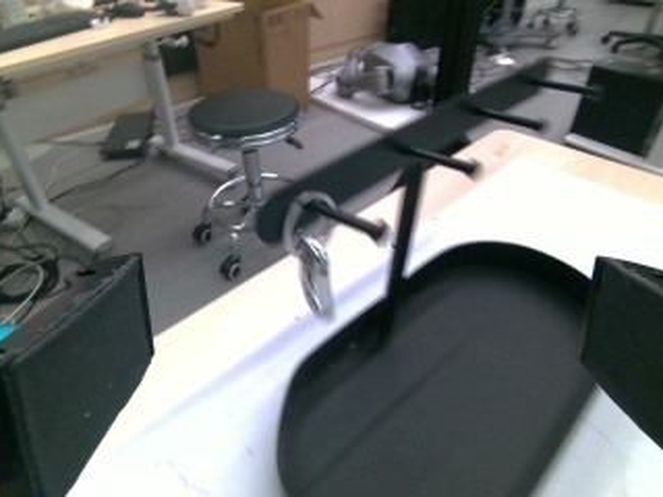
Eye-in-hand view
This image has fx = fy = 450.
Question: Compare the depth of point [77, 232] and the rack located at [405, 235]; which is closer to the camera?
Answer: The rack located at [405, 235].

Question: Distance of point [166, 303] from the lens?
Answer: 1285 millimetres.

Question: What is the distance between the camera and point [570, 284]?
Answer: 388 millimetres.

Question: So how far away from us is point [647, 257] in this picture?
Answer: 441 millimetres.

